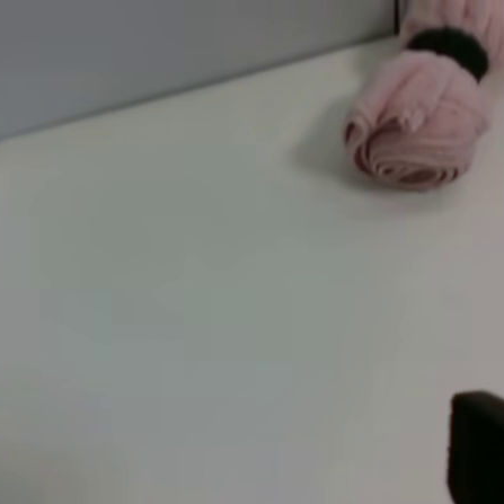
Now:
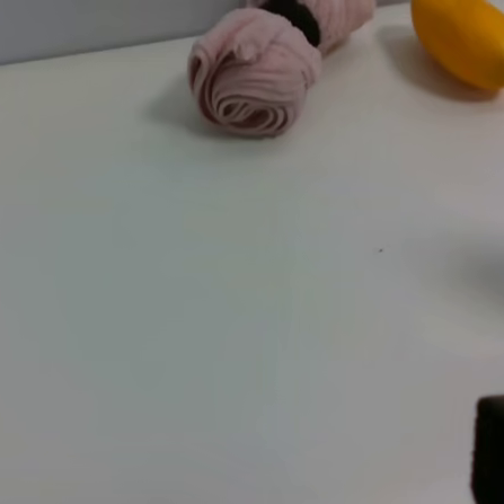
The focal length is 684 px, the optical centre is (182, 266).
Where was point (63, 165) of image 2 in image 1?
[212, 229]
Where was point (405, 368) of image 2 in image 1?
out of view
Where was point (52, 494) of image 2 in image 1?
out of view
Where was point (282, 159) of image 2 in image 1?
[451, 216]
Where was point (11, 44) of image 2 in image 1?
[143, 84]
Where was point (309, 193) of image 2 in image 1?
[486, 261]
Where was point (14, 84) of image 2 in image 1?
[149, 127]
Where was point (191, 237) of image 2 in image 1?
[356, 320]
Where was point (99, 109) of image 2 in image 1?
[241, 157]
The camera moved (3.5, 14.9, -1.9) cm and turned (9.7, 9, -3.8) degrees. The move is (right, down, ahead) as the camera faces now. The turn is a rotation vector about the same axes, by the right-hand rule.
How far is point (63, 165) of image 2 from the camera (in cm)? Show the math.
Match in image 1: (212, 229)
Lens distortion: small
Without the rotation = (212, 229) rotated by (-9.7, -9, 3.8) degrees = (102, 344)
Parallax in y = 344 − 165 = 179 px
Pixels from centre = 344 − 266 = 78 px
Depth = (focal length × move down − pixels from centre × move ahead) / parallax = (684 × 14.9 − 78 × (-1.9)) / 179 = (10191.6 − (-148.2)) / 179 = 10339.8 / 179 = 57.8 cm
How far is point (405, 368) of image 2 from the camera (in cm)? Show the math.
Match in image 1: out of view, so can't triangulate
Depth ≈ 42.0 cm
